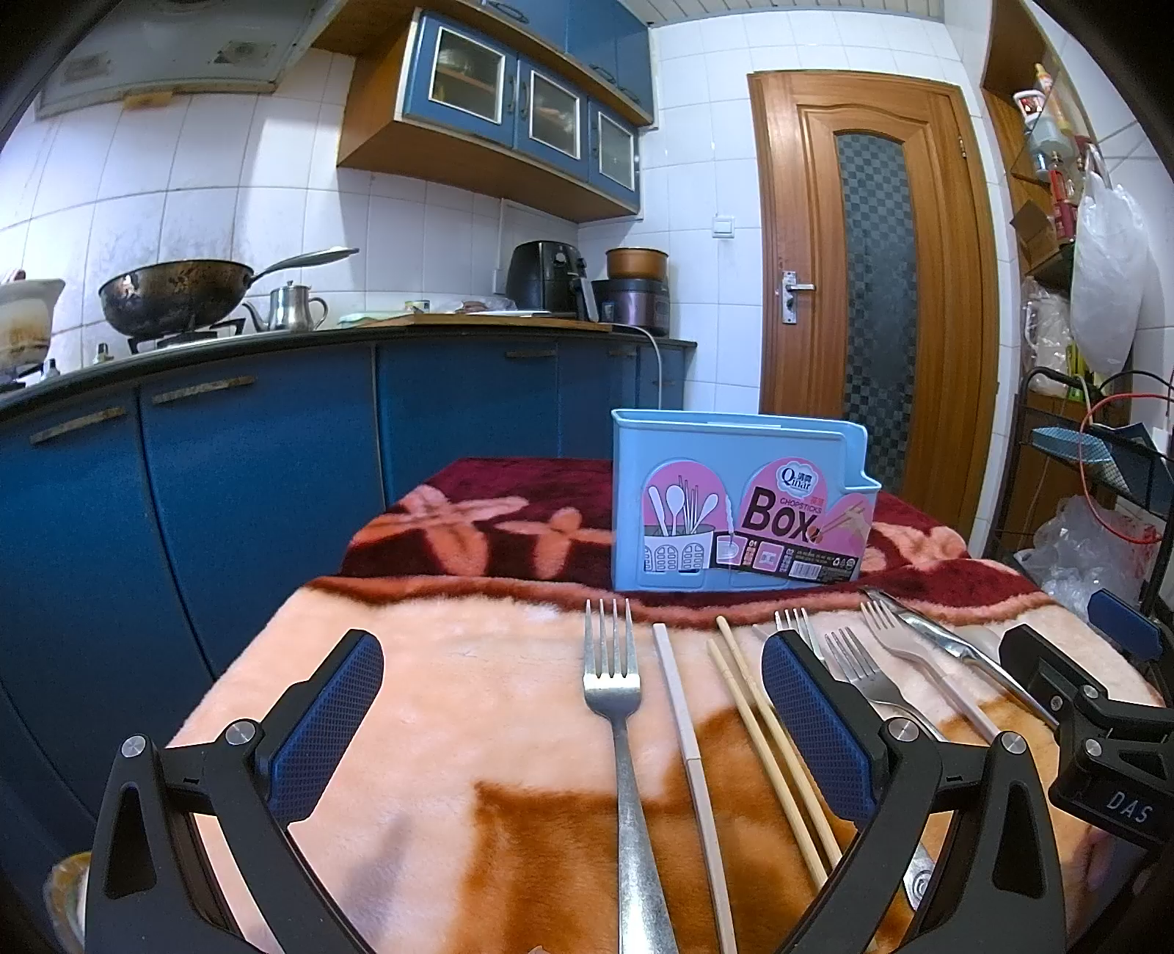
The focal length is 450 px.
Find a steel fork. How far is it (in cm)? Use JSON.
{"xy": [609, 680], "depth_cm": 19.5}
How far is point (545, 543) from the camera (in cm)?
34.1
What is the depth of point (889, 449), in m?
1.225
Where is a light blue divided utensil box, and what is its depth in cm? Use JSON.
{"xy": [719, 501], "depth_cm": 25.9}
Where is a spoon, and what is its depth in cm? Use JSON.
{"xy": [674, 494], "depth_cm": 26.0}
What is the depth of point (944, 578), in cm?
26.2
